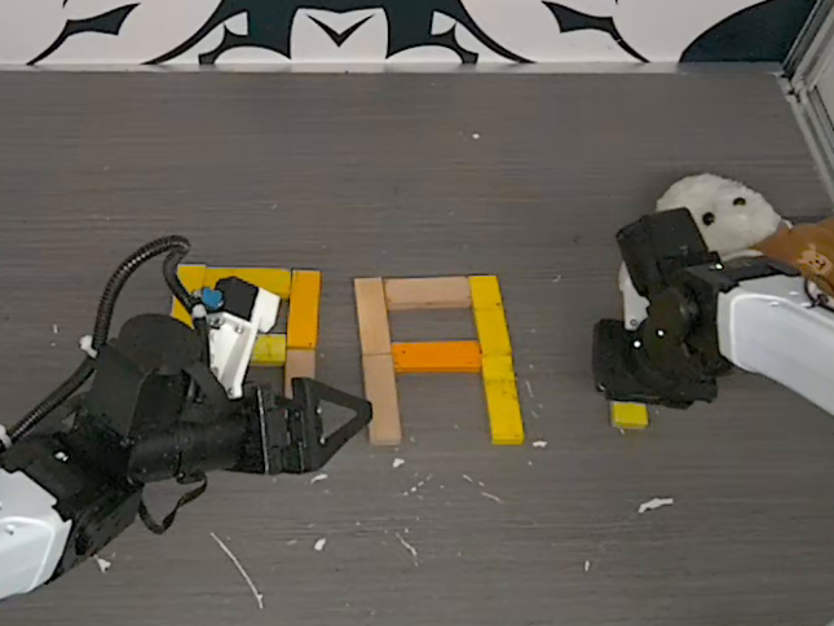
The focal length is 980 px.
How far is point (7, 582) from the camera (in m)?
0.568
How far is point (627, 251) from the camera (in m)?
0.812
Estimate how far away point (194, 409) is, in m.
0.717
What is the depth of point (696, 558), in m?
0.862
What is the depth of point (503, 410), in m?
0.941
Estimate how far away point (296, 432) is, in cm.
70.8
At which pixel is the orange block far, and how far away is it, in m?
(463, 357), 0.971 m
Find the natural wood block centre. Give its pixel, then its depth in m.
(373, 290), 1.016 m
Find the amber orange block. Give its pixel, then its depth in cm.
(305, 291), 102.4 cm
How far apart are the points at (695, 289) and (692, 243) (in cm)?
8.6
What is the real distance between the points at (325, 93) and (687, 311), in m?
0.623
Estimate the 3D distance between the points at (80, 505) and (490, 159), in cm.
71.5
